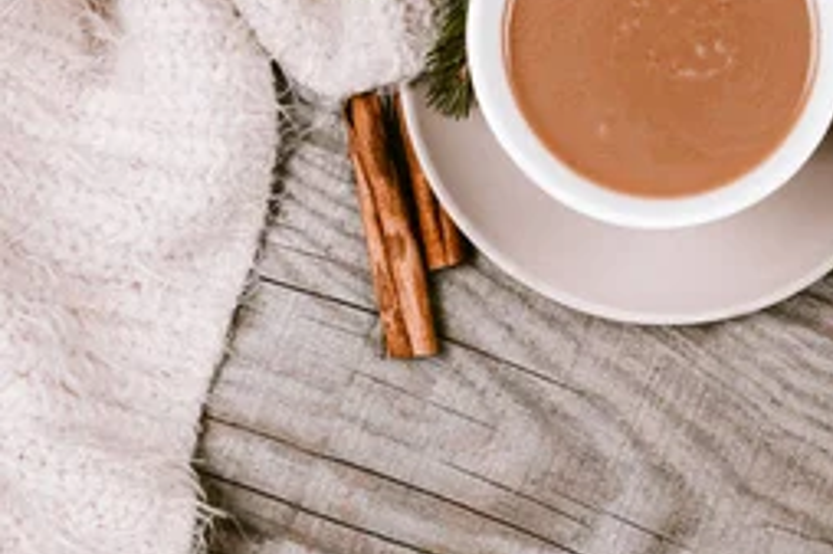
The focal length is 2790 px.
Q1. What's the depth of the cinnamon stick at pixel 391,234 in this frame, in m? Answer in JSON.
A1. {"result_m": 0.796}

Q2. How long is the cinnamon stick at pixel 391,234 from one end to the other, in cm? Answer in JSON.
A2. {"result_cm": 7.6}

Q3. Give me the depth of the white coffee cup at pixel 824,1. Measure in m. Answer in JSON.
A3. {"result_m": 0.716}

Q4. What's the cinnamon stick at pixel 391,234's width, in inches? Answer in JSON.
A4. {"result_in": 0.6}

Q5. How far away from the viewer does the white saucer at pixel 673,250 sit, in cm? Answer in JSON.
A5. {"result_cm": 77.3}

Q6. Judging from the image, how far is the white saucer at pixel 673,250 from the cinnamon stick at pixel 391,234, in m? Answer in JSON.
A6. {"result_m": 0.084}

